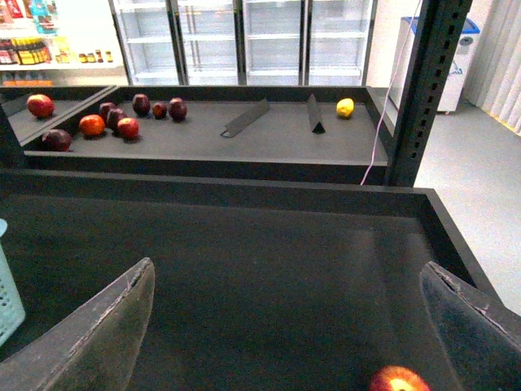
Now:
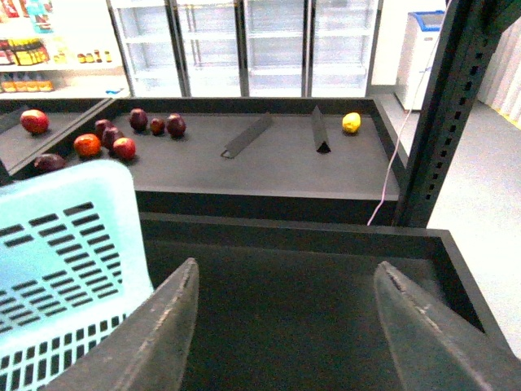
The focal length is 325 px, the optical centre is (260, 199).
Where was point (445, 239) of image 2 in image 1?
[431, 196]
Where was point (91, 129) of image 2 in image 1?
[96, 111]
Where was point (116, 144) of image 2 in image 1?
[120, 123]
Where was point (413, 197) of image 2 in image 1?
[401, 157]
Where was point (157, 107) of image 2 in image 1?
[159, 95]
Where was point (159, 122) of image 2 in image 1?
[162, 106]
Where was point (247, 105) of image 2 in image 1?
[244, 94]
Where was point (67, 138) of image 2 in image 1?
[72, 117]
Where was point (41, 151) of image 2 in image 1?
[49, 128]
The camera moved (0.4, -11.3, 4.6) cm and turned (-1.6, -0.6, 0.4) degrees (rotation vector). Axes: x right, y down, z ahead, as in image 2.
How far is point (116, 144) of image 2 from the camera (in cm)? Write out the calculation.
In image 1: (120, 123)
Lens distortion: small
With the camera's turn undone = (120, 123) rotated by (1.6, 0.6, -0.4) degrees = (123, 115)
Shift in y = 115 − 144 = -29 px
Pixels from centre = 115 − 199 = -84 px
Depth = (focal length × move down − pixels from centre × move ahead) / shift = (325 × (-11.3) − (-84) × 4.6) / (-29) = (-3672.5 − (-386.4)) / (-29) = -3286.1 / (-29) = 113.3 cm
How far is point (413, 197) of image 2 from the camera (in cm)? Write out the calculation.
In image 1: (401, 157)
Lens distortion: small
With the camera's turn undone = (401, 157) rotated by (1.6, 0.6, -0.4) degrees = (405, 147)
Shift in y = 147 − 197 = -50 px
Pixels from centre = 147 − 199 = -52 px
Depth = (focal length × move down − pixels from centre × move ahead) / shift = (325 × (-11.3) − (-52) × 4.6) / (-50) = (-3672.5 − (-239.2)) / (-50) = -3433.3 / (-50) = 68.7 cm
